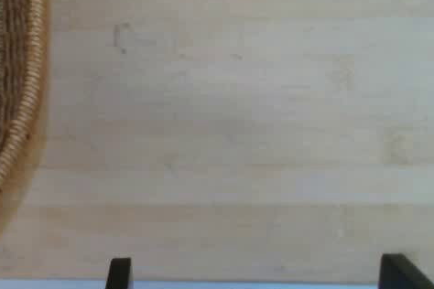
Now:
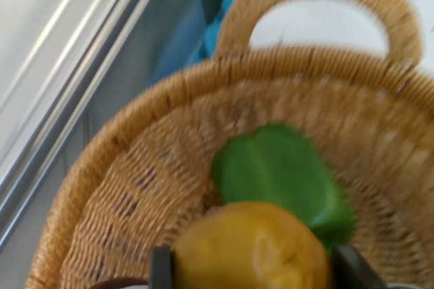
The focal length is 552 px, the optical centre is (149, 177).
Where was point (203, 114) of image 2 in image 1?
out of view
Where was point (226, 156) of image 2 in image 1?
out of view
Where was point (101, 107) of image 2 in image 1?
out of view
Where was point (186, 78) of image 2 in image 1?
out of view
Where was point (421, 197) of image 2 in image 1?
out of view
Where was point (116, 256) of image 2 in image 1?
out of view
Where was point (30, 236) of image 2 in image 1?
out of view
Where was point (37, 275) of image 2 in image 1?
out of view
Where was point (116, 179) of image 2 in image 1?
out of view
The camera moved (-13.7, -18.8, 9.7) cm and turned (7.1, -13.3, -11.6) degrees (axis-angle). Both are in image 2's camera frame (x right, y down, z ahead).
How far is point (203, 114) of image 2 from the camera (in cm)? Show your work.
Same point in image 1: out of view, so can't triangulate
Estimated depth ≈ 36.5 cm
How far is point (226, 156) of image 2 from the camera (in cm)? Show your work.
Same point in image 1: out of view, so can't triangulate
Estimated depth ≈ 32.9 cm
